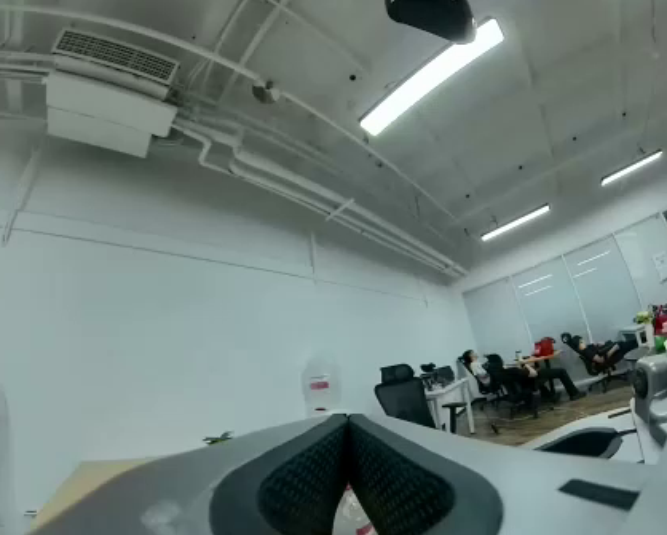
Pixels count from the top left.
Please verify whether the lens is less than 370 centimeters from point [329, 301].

yes

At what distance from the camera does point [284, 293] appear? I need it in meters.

approximately 2.177 meters

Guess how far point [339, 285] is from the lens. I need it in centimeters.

approximately 271.6 centimeters

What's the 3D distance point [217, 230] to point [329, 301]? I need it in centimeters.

approximately 128.8 centimeters

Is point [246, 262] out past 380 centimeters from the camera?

no

